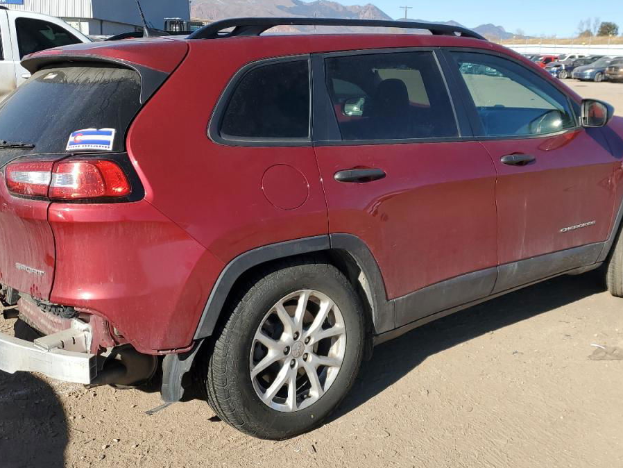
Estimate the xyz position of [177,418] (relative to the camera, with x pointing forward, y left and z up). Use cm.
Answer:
(362, 66, -91)

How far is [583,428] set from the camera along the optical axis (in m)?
3.50

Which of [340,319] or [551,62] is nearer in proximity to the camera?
[340,319]

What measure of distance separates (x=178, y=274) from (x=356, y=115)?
124 cm

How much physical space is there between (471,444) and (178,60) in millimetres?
2157

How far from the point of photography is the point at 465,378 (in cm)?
403

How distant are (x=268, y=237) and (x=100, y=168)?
2.41 feet

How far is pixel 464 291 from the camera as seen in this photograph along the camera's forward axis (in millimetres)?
3936

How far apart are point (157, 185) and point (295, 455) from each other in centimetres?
138

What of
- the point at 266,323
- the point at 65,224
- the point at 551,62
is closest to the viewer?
the point at 65,224

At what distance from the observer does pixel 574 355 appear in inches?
171

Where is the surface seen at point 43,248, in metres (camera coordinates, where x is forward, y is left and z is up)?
(2.88, 1.05, -0.06)

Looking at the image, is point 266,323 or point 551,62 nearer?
point 266,323

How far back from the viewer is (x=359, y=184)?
3371 mm

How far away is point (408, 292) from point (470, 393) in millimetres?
688

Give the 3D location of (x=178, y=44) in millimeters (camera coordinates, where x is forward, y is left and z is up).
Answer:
(3109, 563, 801)

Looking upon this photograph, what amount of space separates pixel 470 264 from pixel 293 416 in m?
1.30

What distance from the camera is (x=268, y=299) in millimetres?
3117

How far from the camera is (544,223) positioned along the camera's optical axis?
4.29 m

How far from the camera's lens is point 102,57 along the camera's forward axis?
3048 mm

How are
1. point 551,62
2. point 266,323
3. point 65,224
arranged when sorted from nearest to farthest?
1. point 65,224
2. point 266,323
3. point 551,62

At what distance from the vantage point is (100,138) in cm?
282

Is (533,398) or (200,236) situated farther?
(533,398)
